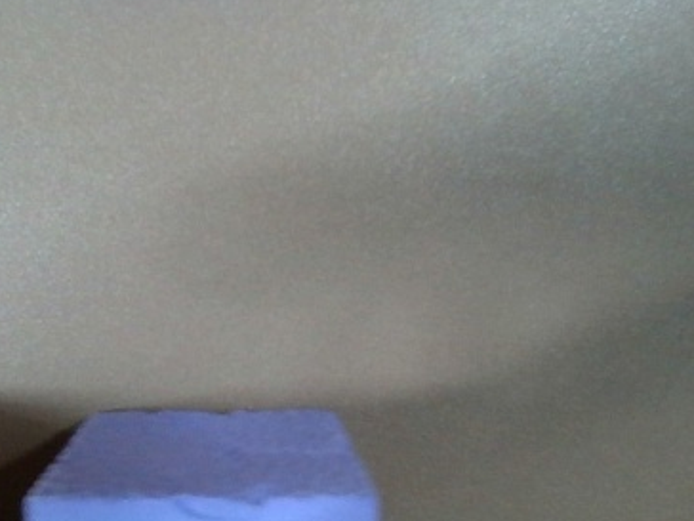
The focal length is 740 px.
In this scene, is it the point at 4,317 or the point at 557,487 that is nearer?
the point at 4,317

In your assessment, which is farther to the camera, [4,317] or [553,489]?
[553,489]

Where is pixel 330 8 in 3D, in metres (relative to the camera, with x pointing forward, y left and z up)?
(0.173, 0.004, 0.057)

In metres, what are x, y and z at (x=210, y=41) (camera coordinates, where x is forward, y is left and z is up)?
(0.170, 0.031, 0.049)

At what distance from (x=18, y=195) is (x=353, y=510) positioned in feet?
0.35

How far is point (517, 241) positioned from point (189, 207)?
7.8 centimetres

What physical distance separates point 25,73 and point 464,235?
0.11 m

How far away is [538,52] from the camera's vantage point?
180mm

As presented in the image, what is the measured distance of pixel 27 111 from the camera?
0.17 metres

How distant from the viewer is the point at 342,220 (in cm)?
17.6

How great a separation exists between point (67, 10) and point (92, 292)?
6.4 cm

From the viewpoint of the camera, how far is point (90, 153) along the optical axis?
0.549 ft

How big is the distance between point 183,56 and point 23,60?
36 mm

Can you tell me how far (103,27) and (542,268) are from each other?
4.58 inches

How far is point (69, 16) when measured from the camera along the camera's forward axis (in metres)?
0.17

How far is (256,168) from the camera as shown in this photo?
17.3 cm

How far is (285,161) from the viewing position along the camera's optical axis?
0.17 m

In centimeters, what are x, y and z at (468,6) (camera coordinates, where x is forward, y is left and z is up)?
(17.7, -2.7, 5.7)

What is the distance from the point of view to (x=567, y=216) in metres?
0.18

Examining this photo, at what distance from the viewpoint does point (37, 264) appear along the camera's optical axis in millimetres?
167
